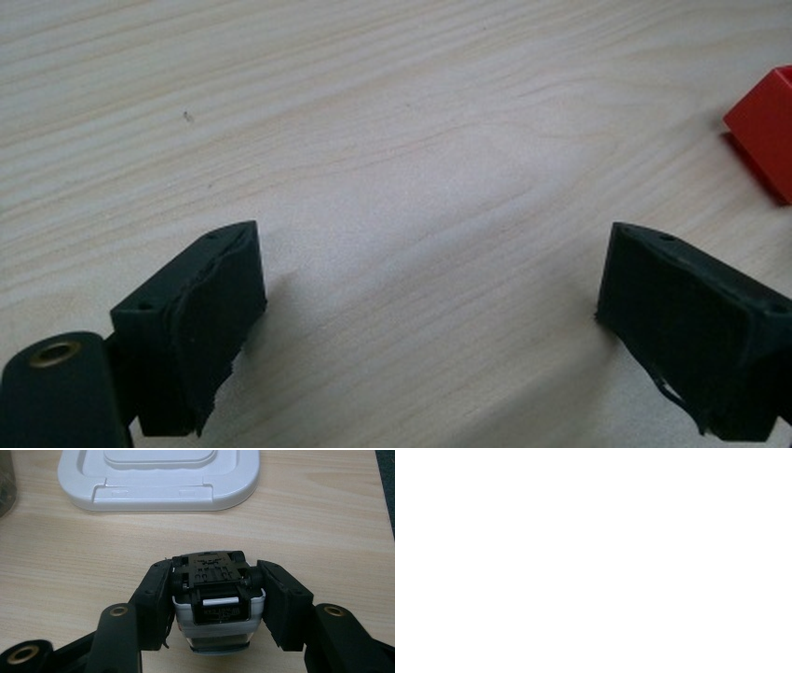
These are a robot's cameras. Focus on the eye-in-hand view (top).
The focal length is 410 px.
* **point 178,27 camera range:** 15.1 cm.
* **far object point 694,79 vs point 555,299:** Point 694,79.
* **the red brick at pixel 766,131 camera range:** 11.0 cm.
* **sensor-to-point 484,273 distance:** 10.4 cm.
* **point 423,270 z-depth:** 10.5 cm.
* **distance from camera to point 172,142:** 12.5 cm.
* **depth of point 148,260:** 10.7 cm.
